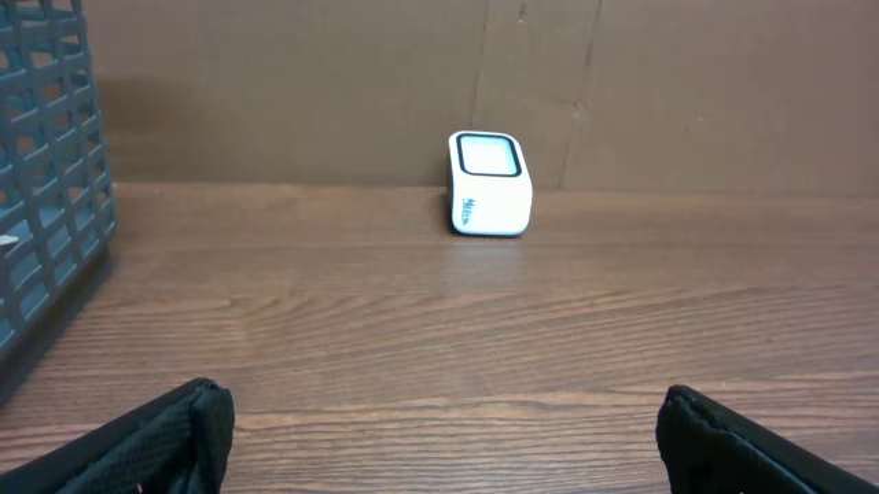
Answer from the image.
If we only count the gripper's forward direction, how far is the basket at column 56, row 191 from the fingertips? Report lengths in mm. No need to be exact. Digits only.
219
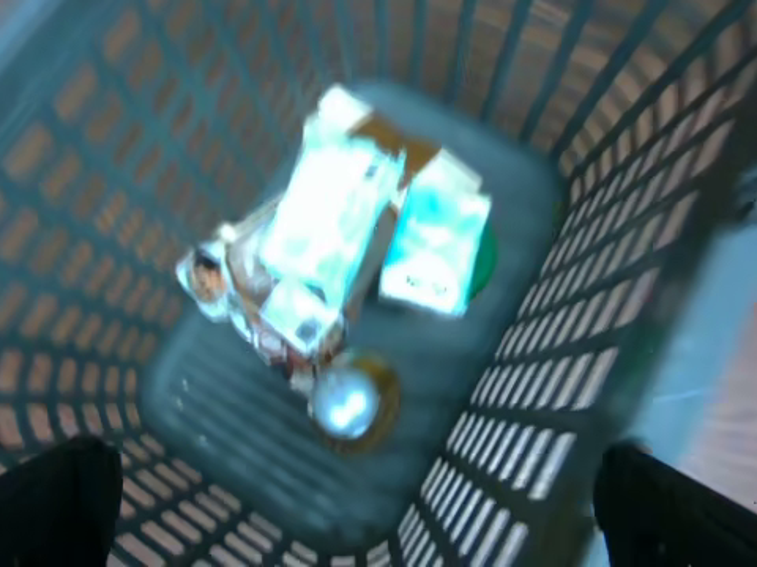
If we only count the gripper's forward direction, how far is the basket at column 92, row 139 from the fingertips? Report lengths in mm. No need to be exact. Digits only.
200
